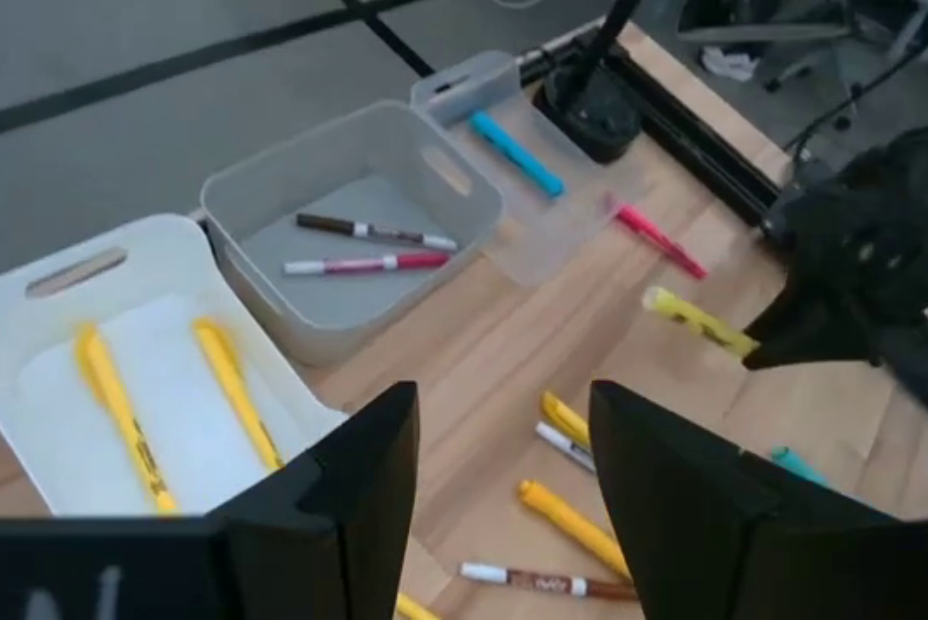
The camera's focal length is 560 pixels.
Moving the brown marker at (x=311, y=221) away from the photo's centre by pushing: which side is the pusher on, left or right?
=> right
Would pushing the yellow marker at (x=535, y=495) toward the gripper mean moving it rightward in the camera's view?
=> no
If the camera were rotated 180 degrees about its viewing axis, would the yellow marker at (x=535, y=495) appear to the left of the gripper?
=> yes
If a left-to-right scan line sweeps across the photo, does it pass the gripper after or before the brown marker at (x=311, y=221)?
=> after
